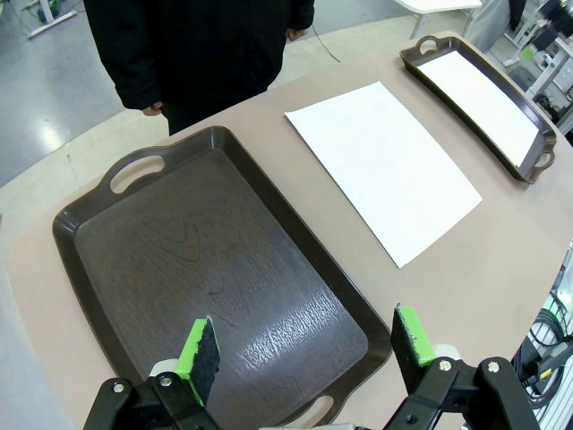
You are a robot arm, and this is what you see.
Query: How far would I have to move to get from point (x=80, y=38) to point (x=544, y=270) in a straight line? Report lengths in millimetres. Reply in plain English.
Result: The distance separating point (x=80, y=38) and point (x=544, y=270) is roughly 2841mm.
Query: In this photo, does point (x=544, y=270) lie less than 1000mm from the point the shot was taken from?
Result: yes
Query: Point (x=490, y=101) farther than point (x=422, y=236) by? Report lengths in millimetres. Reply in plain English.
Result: Depth-wise, point (x=490, y=101) exceeds point (x=422, y=236) by 166mm.
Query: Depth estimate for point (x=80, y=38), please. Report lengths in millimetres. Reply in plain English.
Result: Measured from the camera, point (x=80, y=38) is 1818mm away.
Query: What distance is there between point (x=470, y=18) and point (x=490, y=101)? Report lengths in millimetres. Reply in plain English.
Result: The straight-line distance between point (x=470, y=18) and point (x=490, y=101) is 1489mm.
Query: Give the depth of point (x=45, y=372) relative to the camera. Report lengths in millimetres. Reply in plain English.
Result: Measured from the camera, point (x=45, y=372) is 303mm away.
